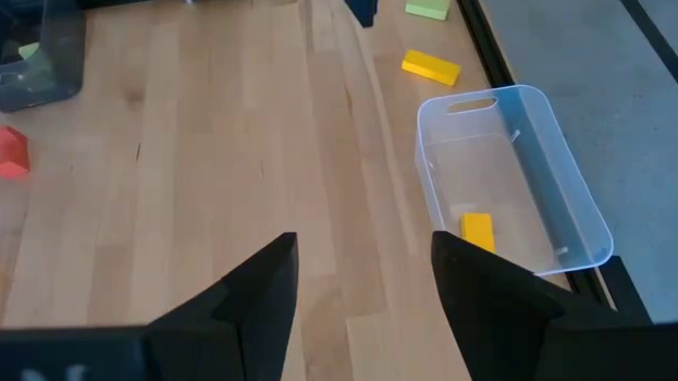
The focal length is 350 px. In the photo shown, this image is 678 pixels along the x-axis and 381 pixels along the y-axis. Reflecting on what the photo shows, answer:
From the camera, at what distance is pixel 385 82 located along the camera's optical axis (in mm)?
487

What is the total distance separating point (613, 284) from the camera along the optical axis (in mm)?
366

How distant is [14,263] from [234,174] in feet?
0.910

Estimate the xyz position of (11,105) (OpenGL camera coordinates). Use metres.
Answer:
(-0.451, 0.118, -0.478)

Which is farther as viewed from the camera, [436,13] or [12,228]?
[436,13]

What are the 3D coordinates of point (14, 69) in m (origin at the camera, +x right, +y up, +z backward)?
(-0.407, 0.152, -0.436)

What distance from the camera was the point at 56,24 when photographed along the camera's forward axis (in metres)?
0.473

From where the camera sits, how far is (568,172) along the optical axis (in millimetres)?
382

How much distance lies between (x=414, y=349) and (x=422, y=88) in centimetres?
32.4

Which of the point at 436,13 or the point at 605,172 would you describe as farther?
the point at 605,172

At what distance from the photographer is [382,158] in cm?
44.3

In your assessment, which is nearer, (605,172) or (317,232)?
(317,232)

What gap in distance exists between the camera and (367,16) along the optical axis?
13.93 inches

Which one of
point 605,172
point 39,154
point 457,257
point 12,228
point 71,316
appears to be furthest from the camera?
point 605,172

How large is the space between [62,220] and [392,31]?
508 mm

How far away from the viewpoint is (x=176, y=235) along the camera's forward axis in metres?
0.417

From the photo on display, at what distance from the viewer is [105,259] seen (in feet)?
1.343

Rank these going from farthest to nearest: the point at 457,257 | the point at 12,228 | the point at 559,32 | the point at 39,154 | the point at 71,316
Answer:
the point at 559,32, the point at 39,154, the point at 12,228, the point at 71,316, the point at 457,257

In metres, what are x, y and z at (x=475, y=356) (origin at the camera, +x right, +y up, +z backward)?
(0.032, -0.039, -0.083)

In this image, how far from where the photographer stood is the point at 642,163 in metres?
1.271

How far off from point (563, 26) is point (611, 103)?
0.402 metres

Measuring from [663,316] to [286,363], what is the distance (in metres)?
1.271

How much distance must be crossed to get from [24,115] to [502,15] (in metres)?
1.693
